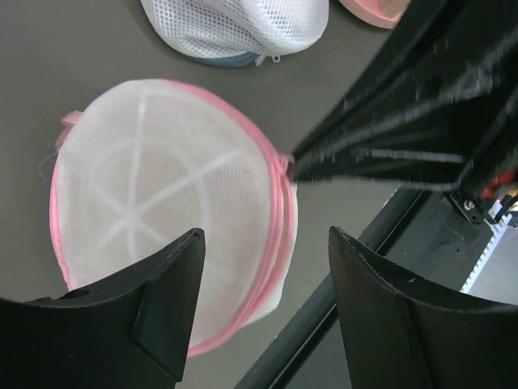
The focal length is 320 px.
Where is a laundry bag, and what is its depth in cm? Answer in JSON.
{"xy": [225, 32], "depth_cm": 28.7}
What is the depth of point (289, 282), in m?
0.326
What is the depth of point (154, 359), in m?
0.085
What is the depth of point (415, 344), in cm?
6.1
